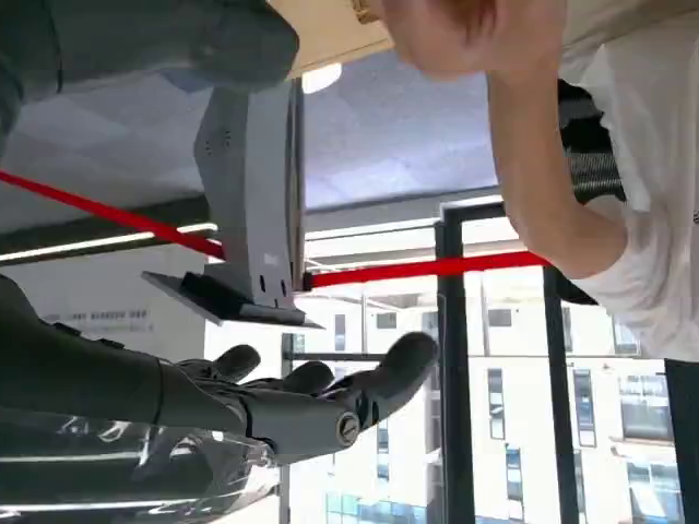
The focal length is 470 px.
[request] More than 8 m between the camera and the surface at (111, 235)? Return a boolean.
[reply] False
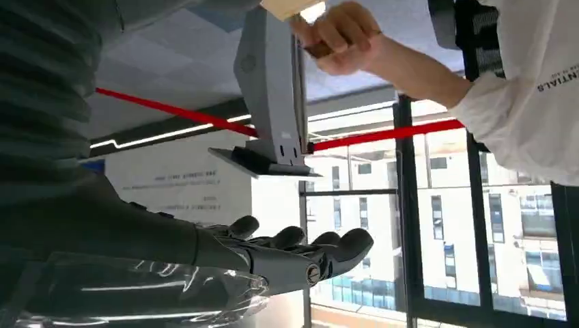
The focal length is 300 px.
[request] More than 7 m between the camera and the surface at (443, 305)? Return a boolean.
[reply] False
